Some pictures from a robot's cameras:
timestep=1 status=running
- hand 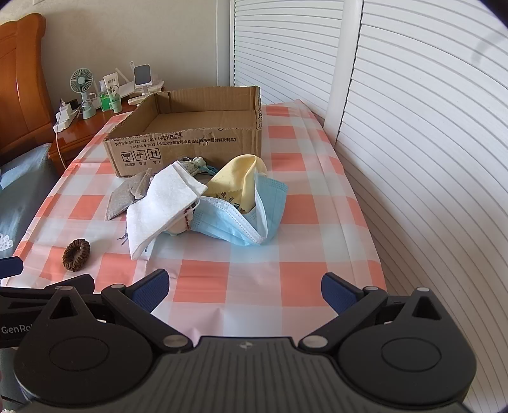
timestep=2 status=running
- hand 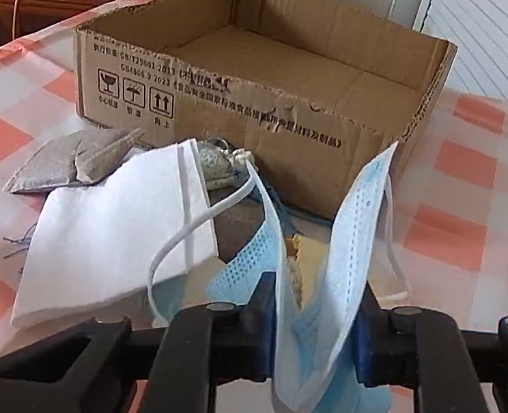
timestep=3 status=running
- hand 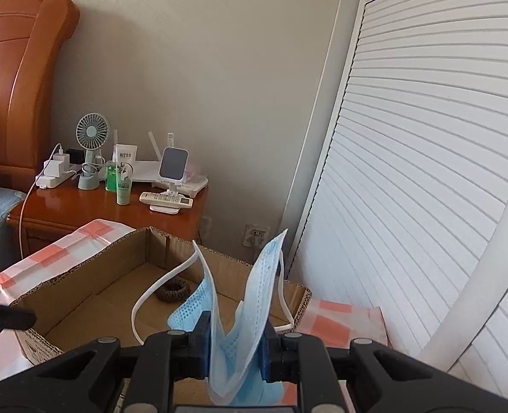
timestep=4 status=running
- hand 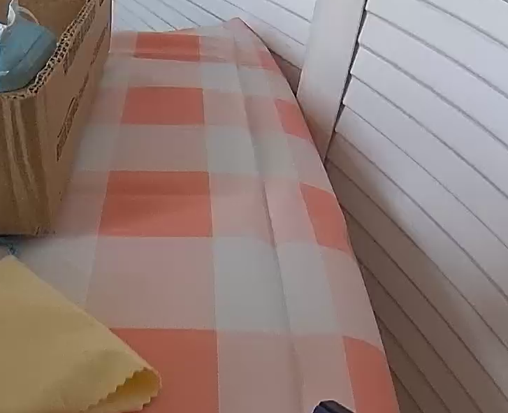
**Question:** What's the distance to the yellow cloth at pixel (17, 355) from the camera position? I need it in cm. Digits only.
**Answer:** 16.1

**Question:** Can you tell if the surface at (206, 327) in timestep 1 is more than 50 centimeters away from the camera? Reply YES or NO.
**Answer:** NO.

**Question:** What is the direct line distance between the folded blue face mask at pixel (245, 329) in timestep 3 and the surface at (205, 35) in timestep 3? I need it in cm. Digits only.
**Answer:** 96.6

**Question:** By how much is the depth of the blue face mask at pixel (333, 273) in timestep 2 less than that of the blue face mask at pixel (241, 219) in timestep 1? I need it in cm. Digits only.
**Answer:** 12.2

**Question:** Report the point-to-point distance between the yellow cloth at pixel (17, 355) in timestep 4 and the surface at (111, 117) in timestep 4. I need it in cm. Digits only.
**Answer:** 21.0

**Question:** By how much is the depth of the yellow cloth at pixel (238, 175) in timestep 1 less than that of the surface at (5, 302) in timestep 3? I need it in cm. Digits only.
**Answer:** 4.9

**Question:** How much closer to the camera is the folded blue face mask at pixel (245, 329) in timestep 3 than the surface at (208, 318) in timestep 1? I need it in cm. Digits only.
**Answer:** 10.4

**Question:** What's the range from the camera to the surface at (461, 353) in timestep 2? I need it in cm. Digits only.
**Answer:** 7.7

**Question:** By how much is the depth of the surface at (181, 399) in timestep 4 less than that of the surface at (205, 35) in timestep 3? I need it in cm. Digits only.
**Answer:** 69.4

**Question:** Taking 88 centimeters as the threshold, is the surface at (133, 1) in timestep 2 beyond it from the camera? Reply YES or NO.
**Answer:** NO.

